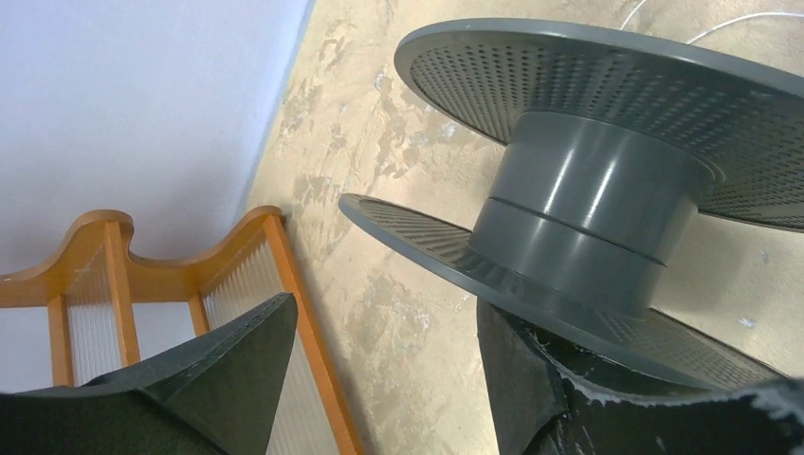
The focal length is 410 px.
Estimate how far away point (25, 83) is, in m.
0.341
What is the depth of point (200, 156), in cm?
47.1
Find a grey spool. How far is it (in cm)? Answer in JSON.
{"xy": [648, 127], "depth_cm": 10.8}
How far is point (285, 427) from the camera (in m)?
0.414
